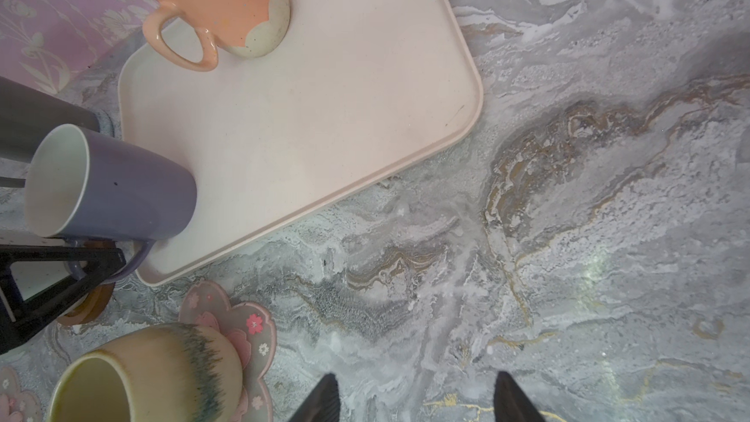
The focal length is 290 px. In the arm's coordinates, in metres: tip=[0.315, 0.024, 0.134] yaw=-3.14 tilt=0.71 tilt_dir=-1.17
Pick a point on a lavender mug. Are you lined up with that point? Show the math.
Lavender mug: at (132, 187)
Where the gripper would land, going straight down: (464, 328)
Offset right in the image ≈ -0.265 m
Offset up in the image ≈ 0.104 m
Image right, in the arm's axes = (cos(yaw), sin(yaw)) = (cos(-3.14), sin(-3.14)) = (-1.000, -0.002)
Image up, in the arm's axes = (-sin(yaw), cos(yaw)) = (0.002, -1.000)
Move = offset right × image right + offset up × image up = -0.265 × (-1.000, -0.002) + 0.104 × (0.002, -1.000) = (0.265, -0.103) m
Target = tip + move = (0.315, 0.024) + (0.265, -0.103) = (0.580, -0.079) m
Distance to move = √(0.265² + (-0.103)²) = 0.284 m
Lined up (within 0.02 m)? 0.284 ≥ 0.02, so no
